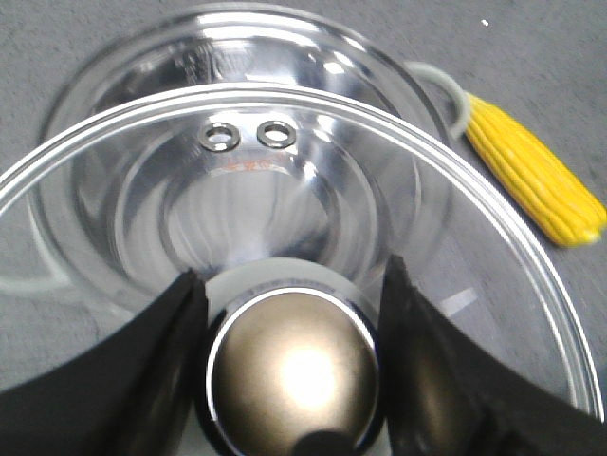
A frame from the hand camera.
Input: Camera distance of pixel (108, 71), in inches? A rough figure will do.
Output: 11 in.
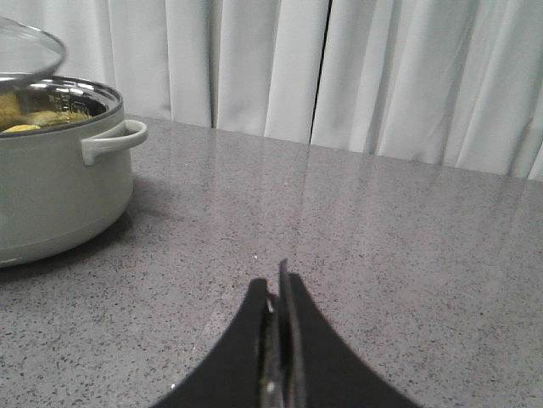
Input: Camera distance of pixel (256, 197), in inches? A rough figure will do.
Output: 23 in.
